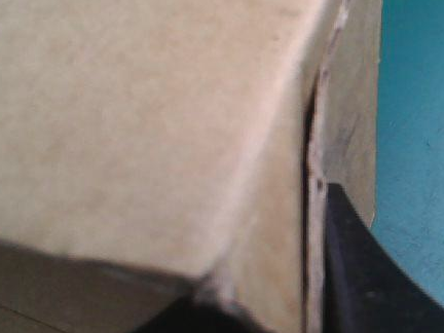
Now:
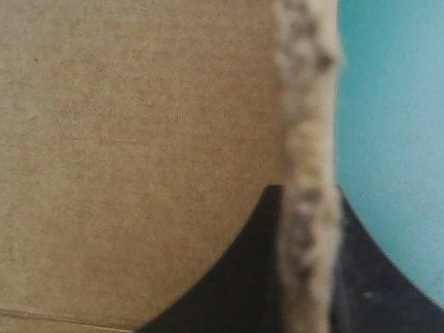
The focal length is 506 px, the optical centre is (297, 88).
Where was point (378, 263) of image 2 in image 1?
on the gripper
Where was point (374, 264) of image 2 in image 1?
on the gripper
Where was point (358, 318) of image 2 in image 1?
on the gripper
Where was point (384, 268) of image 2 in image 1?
on the gripper
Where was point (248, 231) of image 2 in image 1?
on the gripper
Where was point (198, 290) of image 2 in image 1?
on the gripper
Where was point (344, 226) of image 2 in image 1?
on the gripper
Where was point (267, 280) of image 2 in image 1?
on the gripper
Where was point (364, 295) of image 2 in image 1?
on the gripper
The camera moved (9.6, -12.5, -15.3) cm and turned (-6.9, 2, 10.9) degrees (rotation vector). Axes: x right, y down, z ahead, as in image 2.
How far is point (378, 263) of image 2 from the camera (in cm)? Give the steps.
In image 1: it moves with the camera, so can't triangulate
Estimated depth ≈ 8.5 cm
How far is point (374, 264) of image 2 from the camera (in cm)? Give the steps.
In image 1: it moves with the camera, so can't triangulate
Estimated depth ≈ 8.4 cm
